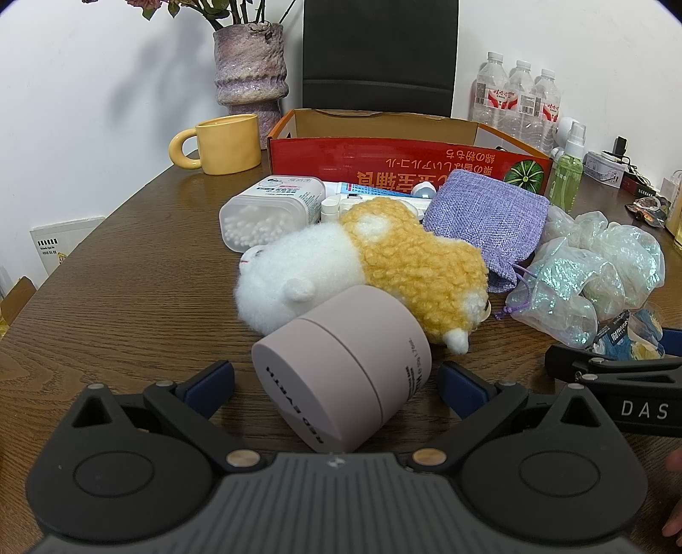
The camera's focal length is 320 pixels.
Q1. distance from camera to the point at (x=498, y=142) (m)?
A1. 0.411 metres

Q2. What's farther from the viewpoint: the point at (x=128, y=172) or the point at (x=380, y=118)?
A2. the point at (x=128, y=172)

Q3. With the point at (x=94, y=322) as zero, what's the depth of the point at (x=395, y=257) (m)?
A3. -0.024 metres

